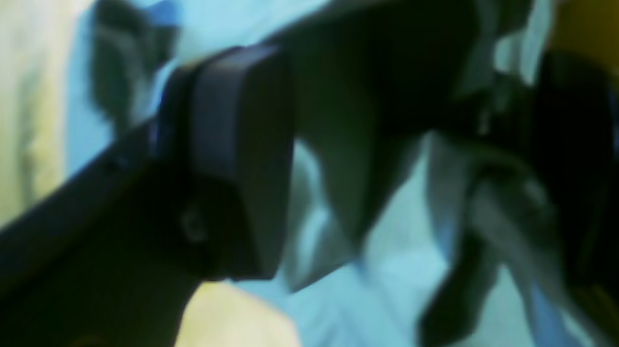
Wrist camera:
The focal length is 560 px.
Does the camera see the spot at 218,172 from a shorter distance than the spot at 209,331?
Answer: yep
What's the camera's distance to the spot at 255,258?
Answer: about 9.6 centimetres
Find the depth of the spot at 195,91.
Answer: about 8.9 centimetres
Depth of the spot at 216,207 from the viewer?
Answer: about 9.1 centimetres
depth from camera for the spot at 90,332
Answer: about 7.6 centimetres
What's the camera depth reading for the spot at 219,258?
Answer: about 9.7 centimetres
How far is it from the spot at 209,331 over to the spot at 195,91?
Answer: about 20.6 centimetres
